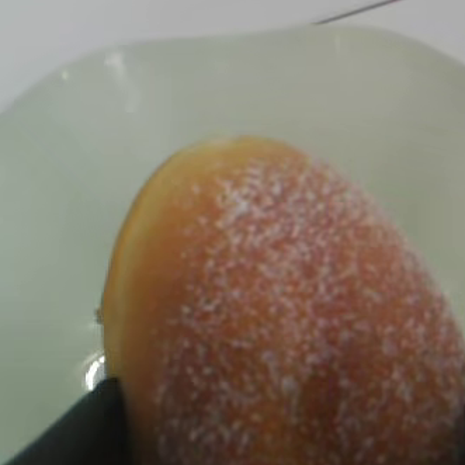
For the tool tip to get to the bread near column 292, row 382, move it 0.1 centimetres to the left, 2.0 centimetres up and 1.7 centimetres back.
